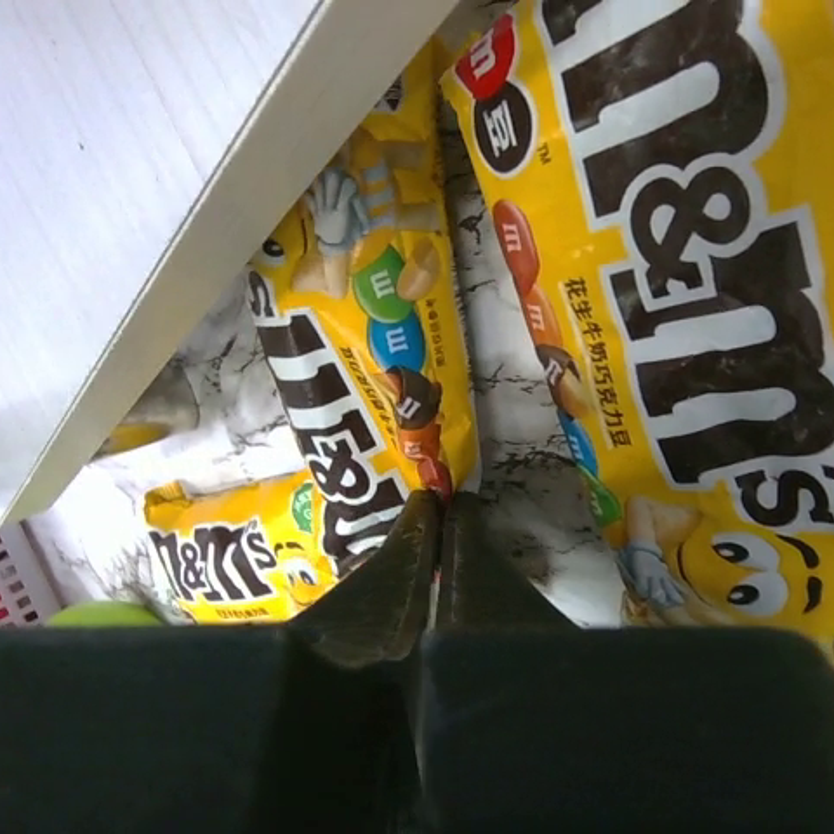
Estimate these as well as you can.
left shift needed to align gripper with the yellow packet located at (669,155)? Reply YES or NO.
Answer: NO
